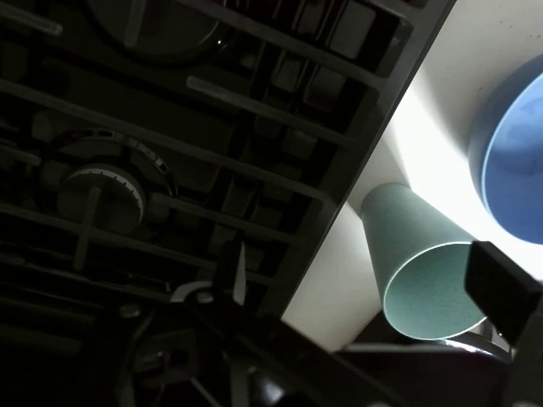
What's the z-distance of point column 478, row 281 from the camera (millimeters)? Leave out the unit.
149

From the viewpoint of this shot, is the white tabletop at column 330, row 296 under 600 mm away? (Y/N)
Y

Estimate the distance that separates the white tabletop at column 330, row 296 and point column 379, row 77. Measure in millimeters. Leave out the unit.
243

